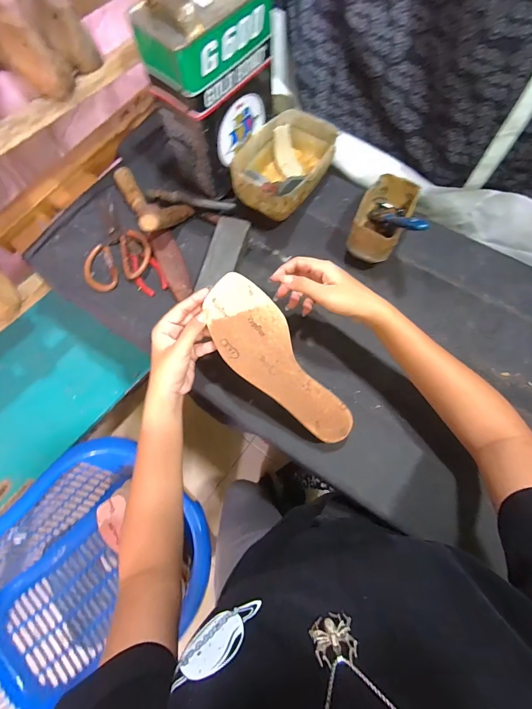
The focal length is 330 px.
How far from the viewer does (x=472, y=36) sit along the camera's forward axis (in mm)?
475

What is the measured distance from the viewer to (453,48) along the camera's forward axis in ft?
1.64

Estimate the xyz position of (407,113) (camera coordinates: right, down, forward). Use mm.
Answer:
(259, -441, 602)

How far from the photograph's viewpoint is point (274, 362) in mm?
388

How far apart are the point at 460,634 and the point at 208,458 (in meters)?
1.09

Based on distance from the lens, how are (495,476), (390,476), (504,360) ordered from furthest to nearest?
1. (504,360)
2. (390,476)
3. (495,476)

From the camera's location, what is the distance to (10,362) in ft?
2.62

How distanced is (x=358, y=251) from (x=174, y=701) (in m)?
0.53

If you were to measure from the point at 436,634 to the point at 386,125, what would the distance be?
78.3 centimetres

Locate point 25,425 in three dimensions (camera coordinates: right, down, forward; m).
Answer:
(-0.514, 0.151, 0.704)

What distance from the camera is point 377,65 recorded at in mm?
581

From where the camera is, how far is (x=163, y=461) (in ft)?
1.21

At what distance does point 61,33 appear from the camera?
16.36 inches

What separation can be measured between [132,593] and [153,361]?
0.23 m

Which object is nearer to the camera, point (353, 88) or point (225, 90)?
point (225, 90)

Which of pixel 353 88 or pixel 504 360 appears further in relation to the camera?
pixel 353 88

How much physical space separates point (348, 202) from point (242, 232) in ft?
0.72

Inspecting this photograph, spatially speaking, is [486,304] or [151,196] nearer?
[486,304]

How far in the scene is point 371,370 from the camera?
0.48 m

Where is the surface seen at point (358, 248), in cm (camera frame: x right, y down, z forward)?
(14.5, -16.5, 51.2)

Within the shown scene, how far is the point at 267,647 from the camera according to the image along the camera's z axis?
219mm

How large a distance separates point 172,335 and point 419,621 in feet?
1.10

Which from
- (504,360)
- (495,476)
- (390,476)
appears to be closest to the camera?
(495,476)
